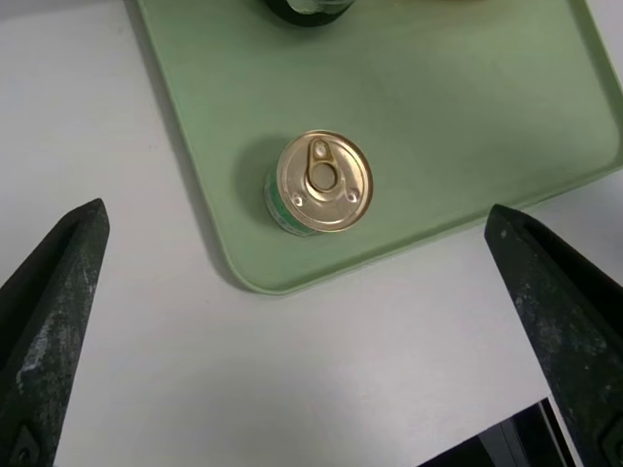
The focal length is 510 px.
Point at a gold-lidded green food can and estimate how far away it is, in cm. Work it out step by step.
Pixel: (318, 184)
Endpoints: (264, 189), (370, 175)
Apparent size = √((370 - 264)² + (189 - 175)²) = 107 px
True size ≈ 6.9 cm
Distance = focal length · true size / apparent size = 510 · 6.9 / 107 = 32.9 cm
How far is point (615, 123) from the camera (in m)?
0.44
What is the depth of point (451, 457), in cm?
43.5
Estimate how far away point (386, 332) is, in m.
0.35
